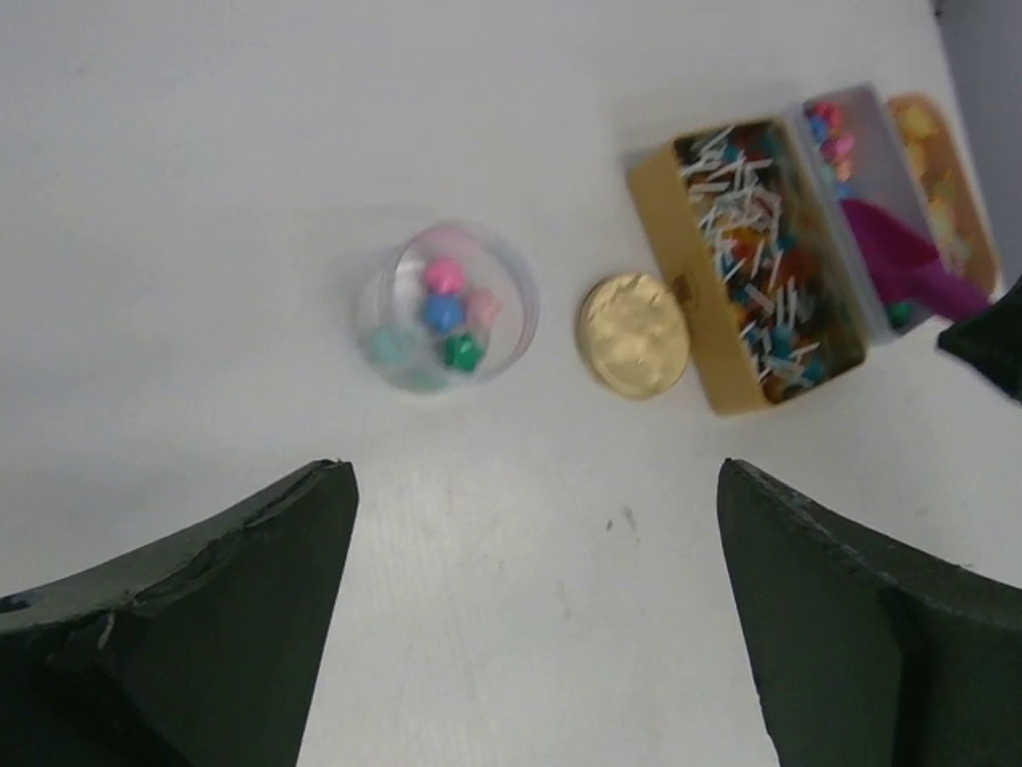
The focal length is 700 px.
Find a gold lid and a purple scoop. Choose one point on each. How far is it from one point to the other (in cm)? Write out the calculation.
Gold lid: at (631, 320), depth: about 45.4 cm
Purple scoop: at (904, 264), depth: about 48.9 cm
Gap in the image plane: about 20.4 cm
Depth gap = 48.9 - 45.4 = 3.5 cm
Straight-line distance = sqrt(gap in the image plane^2 + depth gap^2) = sqrt(20.4^2 + 3.5^2) = 20.7 cm
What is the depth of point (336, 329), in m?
0.379
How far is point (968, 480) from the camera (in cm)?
60.8
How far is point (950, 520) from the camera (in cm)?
58.9
